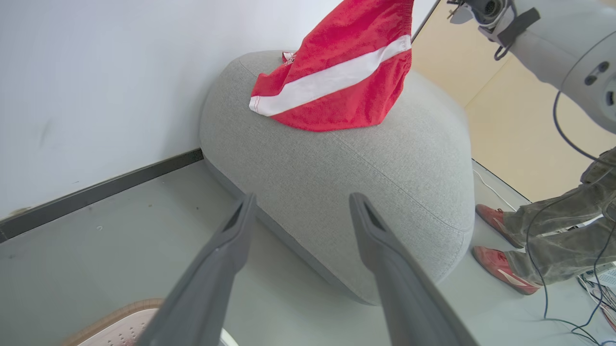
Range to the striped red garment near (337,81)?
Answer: ~36.5 cm
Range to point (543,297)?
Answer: ~99.7 cm
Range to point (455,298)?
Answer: ~77.0 cm
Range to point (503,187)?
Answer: ~179.8 cm
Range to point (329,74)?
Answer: ~36.4 cm
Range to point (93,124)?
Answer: ~37.4 cm
